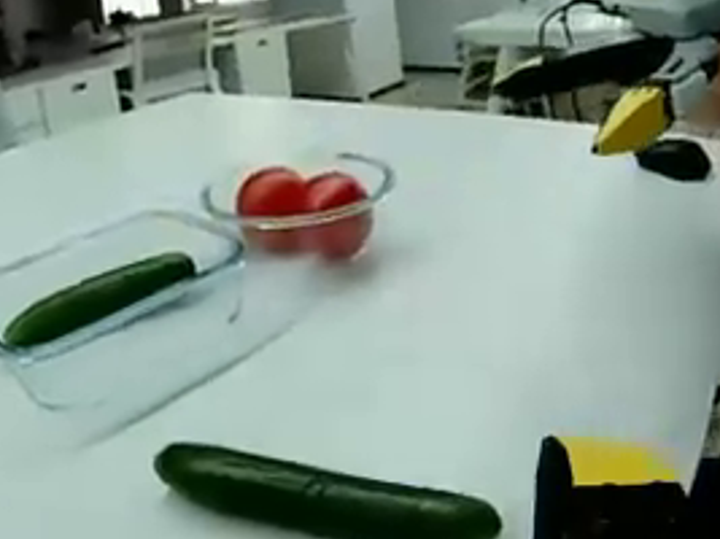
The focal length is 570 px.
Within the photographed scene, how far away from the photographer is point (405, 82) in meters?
4.540

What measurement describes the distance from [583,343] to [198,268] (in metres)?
0.282

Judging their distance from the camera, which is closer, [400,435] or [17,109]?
[400,435]

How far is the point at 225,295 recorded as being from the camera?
38.9 centimetres

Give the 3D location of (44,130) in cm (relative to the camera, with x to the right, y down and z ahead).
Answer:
(-142.5, -60.6, 223.8)

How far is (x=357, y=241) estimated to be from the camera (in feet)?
1.547

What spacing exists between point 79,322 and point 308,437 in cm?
19.8

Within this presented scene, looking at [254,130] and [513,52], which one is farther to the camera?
[513,52]

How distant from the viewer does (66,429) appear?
307 millimetres

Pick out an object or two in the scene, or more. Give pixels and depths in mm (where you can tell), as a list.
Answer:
- round glass bowl (297, 208)
- loose cucumber (330, 499): 235 mm
- white table (481, 319): 397 mm
- rectangular glass container (106, 308)

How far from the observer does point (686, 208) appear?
50.5 cm

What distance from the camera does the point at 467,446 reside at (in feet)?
0.963

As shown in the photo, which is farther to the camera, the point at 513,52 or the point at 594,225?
the point at 513,52

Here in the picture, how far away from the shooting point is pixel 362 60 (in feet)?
13.295

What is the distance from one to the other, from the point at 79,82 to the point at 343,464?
2.604 metres

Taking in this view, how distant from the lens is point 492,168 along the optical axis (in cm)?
65.9

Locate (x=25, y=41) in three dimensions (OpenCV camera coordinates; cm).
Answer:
(-247.1, -166.6, 345.6)

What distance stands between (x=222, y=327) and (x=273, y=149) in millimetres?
460
